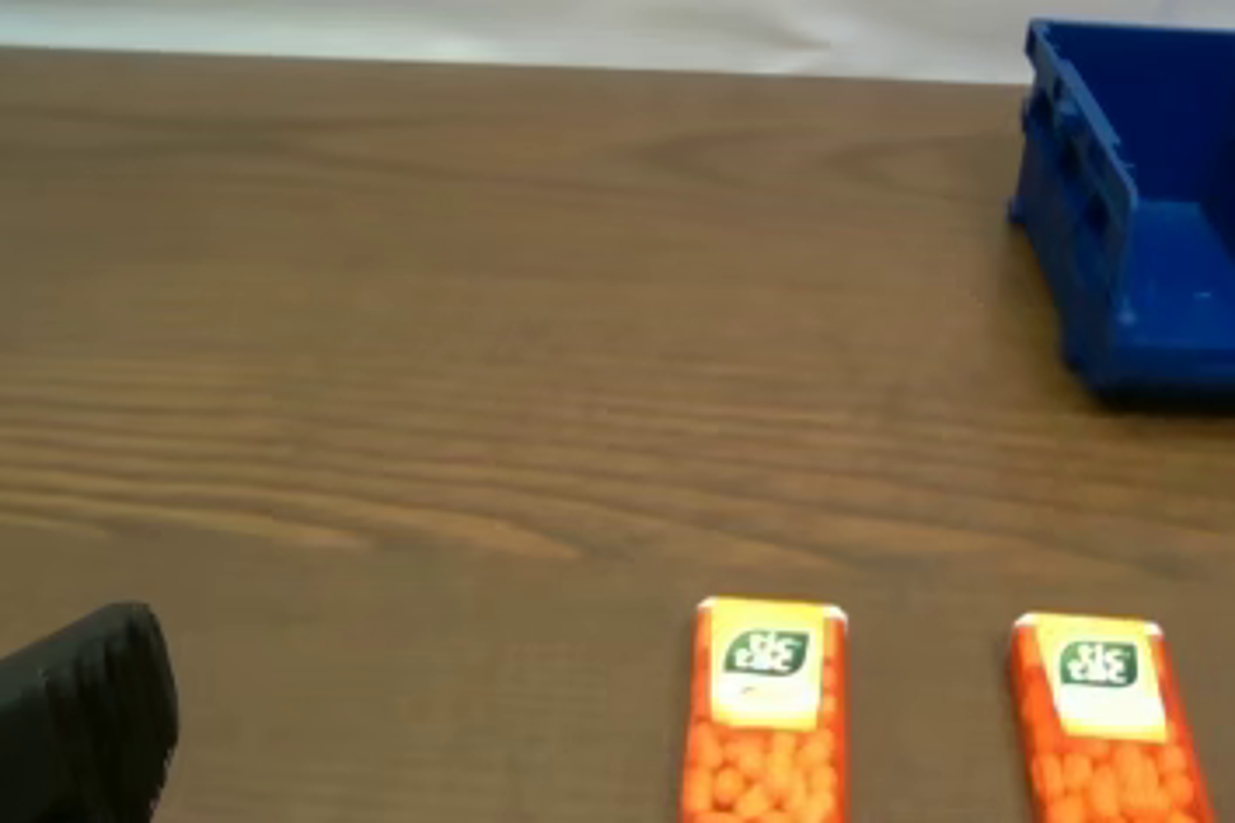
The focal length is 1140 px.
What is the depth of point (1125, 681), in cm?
26.9
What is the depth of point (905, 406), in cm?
37.8
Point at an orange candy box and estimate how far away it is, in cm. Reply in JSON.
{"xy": [769, 748], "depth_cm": 25.8}
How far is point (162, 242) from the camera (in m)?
0.45
